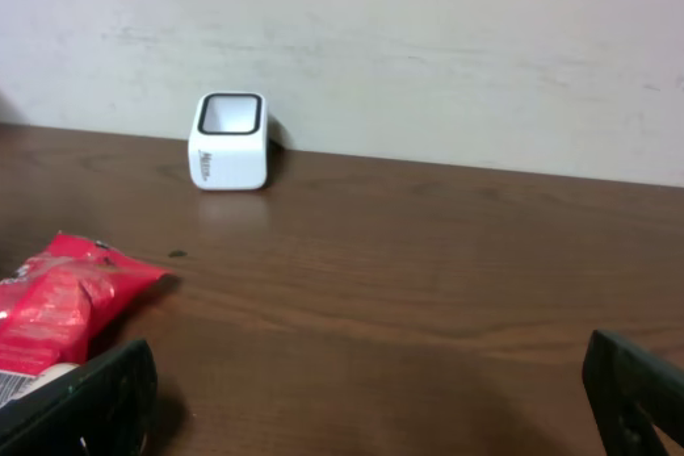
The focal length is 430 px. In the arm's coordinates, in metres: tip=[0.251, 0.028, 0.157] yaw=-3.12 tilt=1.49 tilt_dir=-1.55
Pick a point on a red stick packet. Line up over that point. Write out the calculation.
Red stick packet: pixel (29, 325)
Where the gripper would land: below the picture
Error right in the picture ≈ -0.208 m
Error up in the picture ≈ 0.133 m
Picture right, in the arm's axes = (cos(yaw), sin(yaw)) = (cos(-3.12), sin(-3.12)) = (-1.000, -0.022)
Picture up, in the arm's axes = (-sin(yaw), cos(yaw)) = (0.022, -1.000)
Move = error right · picture right + error up · picture up = -0.208 · (-1.000, -0.022) + 0.133 · (0.022, -1.000) = (0.211, -0.128) m
Goal = tip + move = (0.251, 0.028) + (0.211, -0.128) = (0.462, -0.100) m
Length of the move = √(0.211² + (-0.128)²) = 0.247 m
Lined up before the move (within 0.02 m)? 0.247 ≥ 0.02, so no
